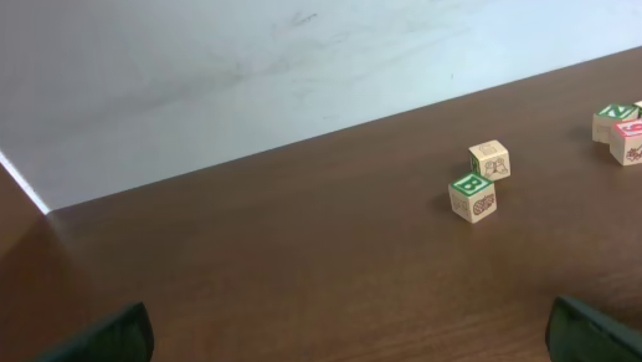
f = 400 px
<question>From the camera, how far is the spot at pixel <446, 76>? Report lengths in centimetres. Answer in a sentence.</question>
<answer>From the lens, the spot at pixel <446, 76> is about 58.1 centimetres away.</answer>
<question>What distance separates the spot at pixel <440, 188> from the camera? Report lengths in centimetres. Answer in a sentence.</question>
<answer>The spot at pixel <440, 188> has a depth from the camera of 41.8 centimetres.</answer>
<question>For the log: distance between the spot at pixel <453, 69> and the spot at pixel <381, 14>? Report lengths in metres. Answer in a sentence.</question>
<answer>The spot at pixel <453, 69> and the spot at pixel <381, 14> sit about 0.133 metres from each other.</answer>
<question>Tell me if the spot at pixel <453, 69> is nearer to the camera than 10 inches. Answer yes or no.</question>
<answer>No.</answer>
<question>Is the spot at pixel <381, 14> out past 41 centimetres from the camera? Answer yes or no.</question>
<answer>Yes.</answer>
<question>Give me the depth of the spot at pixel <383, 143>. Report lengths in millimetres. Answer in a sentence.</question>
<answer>Along the camera's viewing axis, the spot at pixel <383, 143> is 545 millimetres out.</answer>
